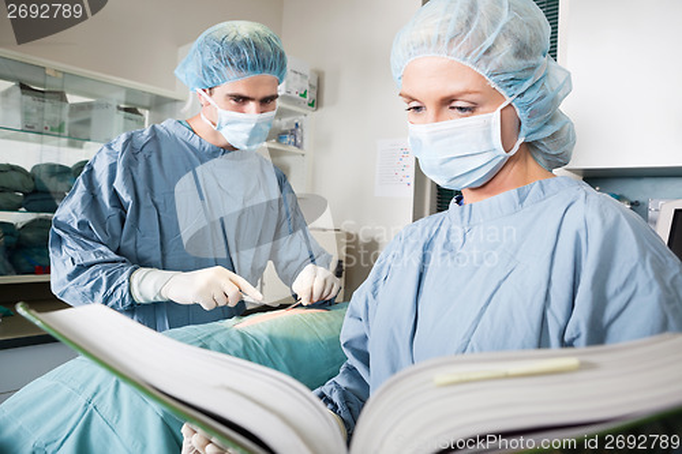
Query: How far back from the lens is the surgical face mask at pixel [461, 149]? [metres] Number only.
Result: 0.94
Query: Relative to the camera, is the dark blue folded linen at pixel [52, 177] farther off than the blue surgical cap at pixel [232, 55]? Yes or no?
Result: Yes.
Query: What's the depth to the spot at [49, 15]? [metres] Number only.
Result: 2.13
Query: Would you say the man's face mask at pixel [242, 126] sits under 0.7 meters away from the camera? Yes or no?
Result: No.
